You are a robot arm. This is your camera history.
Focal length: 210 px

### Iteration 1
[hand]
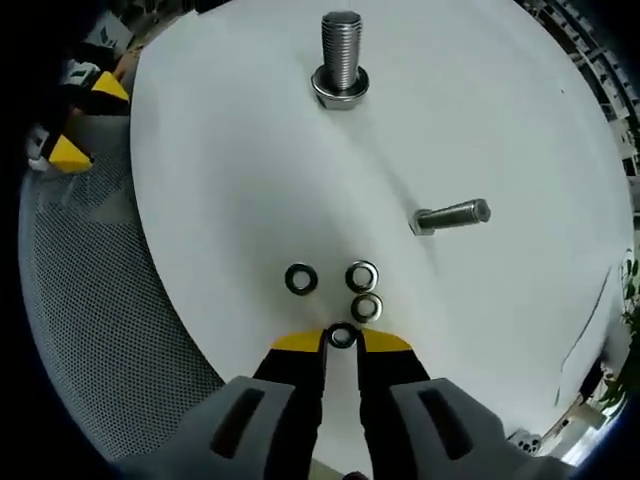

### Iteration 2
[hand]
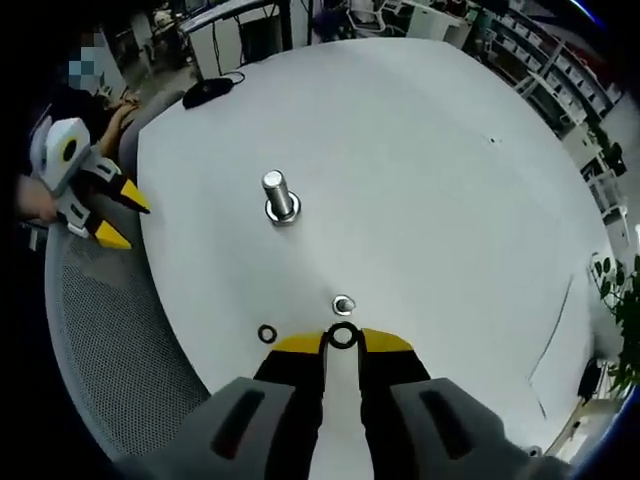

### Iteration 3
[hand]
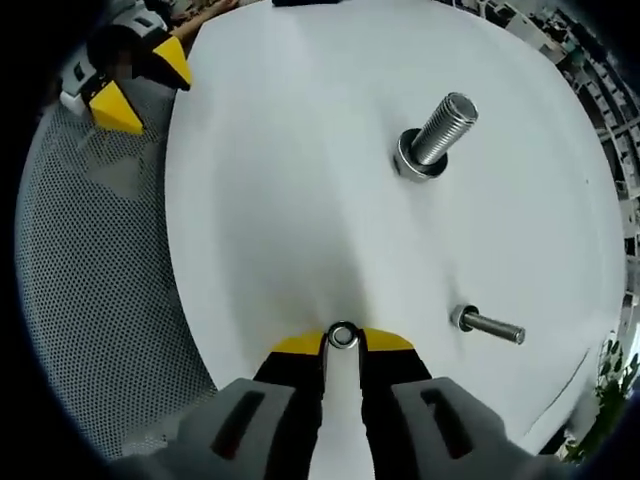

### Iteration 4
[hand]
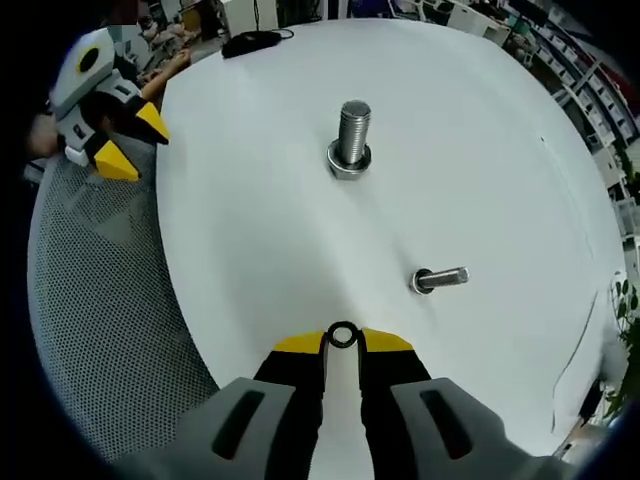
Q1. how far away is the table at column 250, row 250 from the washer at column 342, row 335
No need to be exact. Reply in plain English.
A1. Between the washer at column 342, row 335 and the table at column 250, row 250, the distance is 95 millimeters.

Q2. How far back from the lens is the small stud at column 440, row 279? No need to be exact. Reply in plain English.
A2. The distance from the camera to the small stud at column 440, row 279 is 115 millimeters.

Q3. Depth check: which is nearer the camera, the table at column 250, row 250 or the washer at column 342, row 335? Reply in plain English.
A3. Between the table at column 250, row 250 and the washer at column 342, row 335, the lens is nearest to the washer.

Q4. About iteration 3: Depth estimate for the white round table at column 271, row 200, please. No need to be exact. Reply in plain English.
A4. The picture puts the white round table at column 271, row 200 at a depth of 132 millimeters.

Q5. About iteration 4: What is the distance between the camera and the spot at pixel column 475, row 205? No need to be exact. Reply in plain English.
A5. Along the camera's viewing axis, the spot at pixel column 475, row 205 is 174 millimeters out.

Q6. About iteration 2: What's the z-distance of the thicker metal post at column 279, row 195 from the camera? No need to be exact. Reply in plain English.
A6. The distance between the lens and the thicker metal post at column 279, row 195 is 174 millimeters.

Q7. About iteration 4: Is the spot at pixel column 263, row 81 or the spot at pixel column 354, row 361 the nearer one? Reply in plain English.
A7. Depth-wise, of the spot at pixel column 263, row 81 and the spot at pixel column 354, row 361, the nearer is the spot at pixel column 354, row 361.

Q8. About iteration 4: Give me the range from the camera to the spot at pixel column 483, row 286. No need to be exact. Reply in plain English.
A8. The distance from the camera to the spot at pixel column 483, row 286 is 154 millimeters.

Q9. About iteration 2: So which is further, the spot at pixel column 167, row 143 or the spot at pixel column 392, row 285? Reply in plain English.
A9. Between the spot at pixel column 392, row 285 and the spot at pixel column 167, row 143, the one that lies farther from the camera is the spot at pixel column 167, row 143.

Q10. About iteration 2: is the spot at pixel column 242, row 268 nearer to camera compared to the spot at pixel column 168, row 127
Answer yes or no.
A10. Yes.

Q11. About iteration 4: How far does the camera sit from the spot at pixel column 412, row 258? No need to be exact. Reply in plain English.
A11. Seen from the camera, the spot at pixel column 412, row 258 lies at a depth of 160 millimeters.

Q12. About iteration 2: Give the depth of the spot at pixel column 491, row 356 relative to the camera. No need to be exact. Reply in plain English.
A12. Along the camera's viewing axis, the spot at pixel column 491, row 356 is 181 millimeters out.

